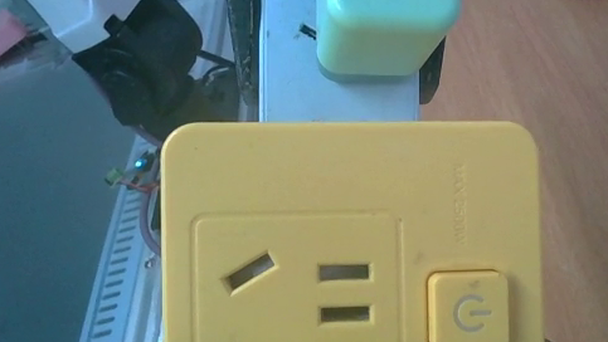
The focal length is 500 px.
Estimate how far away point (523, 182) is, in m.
0.078
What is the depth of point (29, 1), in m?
0.335
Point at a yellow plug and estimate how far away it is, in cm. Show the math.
Location: (354, 308)
Edge pixels: (164, 313), (542, 306)
Apparent size = sqrt((542 - 164)^2 + (313 - 306)^2) = 378 px
Real size ≈ 5.8 cm
Distance = focal length * real size / apparent size = 500 * 5.8 / 378 = 7.7 cm
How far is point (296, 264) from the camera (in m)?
0.073
